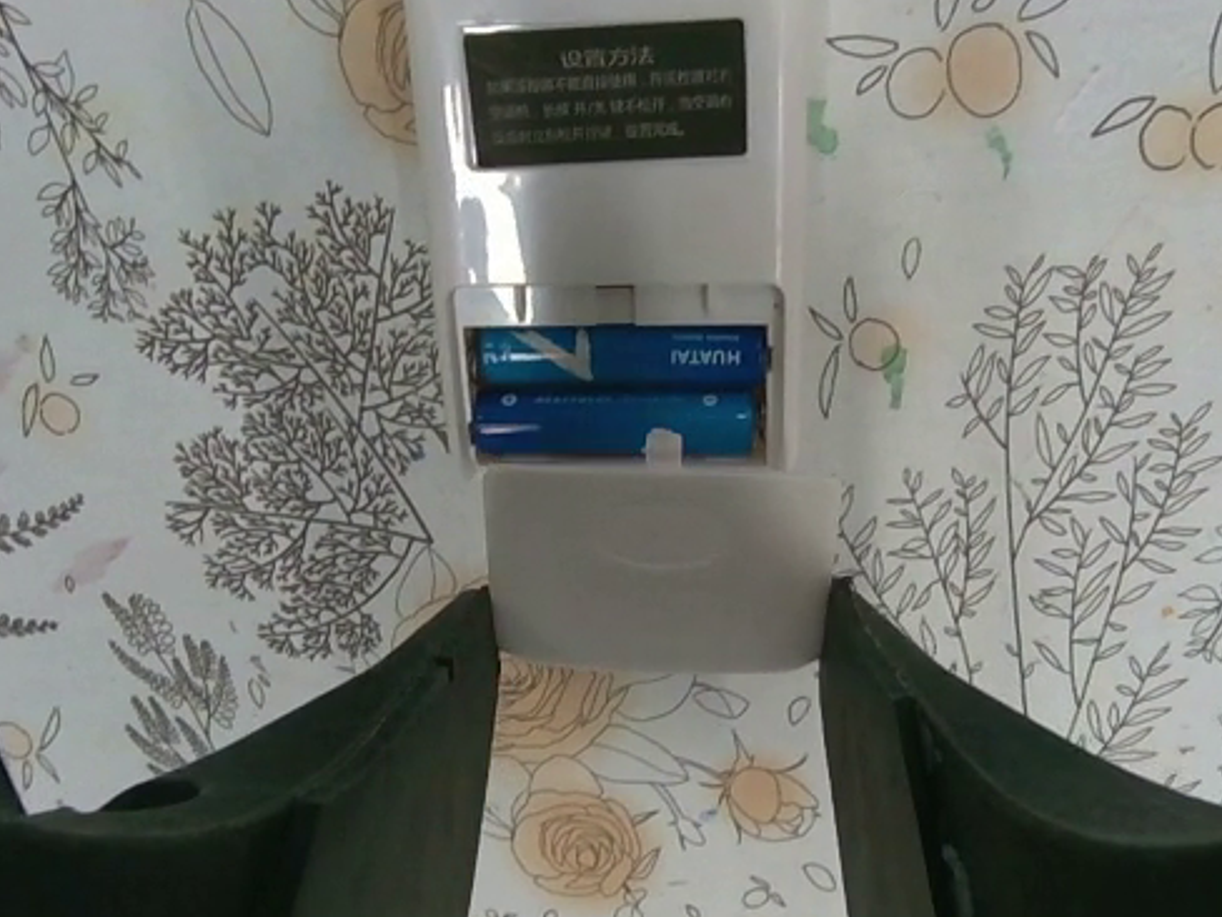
Query: Looking at this photo, what's the depth of the black label? Tell me briefly.
Result: Approximately 12.9 centimetres.
Query: The black label length? Tell me briefly.
Result: Estimated 3.6 centimetres.
Query: Judging by the image, how wide do you think the black label is? Tell me briefly.
Result: Around 1.6 centimetres, I'd say.
